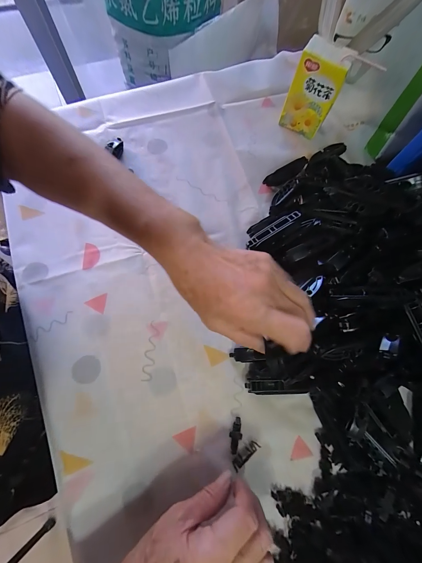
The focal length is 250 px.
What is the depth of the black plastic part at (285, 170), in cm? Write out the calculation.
Opposite edges: (266, 185), (307, 159)
True size ≈ 7.6 cm
Size in pixels = √((307 − 266)² + (185 − 159)²) = 49 px
Distance = focal length × true size ÷ size in pixels = 250 × 7.6 ÷ 49 = 38.8 cm
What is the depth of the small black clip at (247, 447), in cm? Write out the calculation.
Opposite edges: (238, 416), (238, 472)
True size ≈ 6.1 cm
Size in pixels = 472 − 416 = 56 px
Distance = focal length × true size ÷ size in pixels = 250 × 6.1 ÷ 56 = 27.2 cm
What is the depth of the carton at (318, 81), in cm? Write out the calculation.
Opposite edges: (334, 44), (294, 131)
True size ≈ 14.5 cm
Size in pixels = √((334 − 294)² + (131 − 44)²) = 96 px
Distance = focal length × true size ÷ size in pixels = 250 × 14.5 ÷ 96 = 37.8 cm
